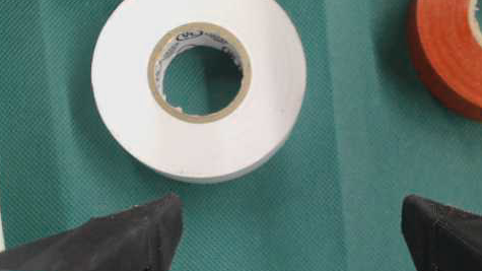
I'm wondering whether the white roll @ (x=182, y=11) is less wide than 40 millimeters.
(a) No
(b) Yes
(a)
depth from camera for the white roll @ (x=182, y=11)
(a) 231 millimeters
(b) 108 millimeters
(a)
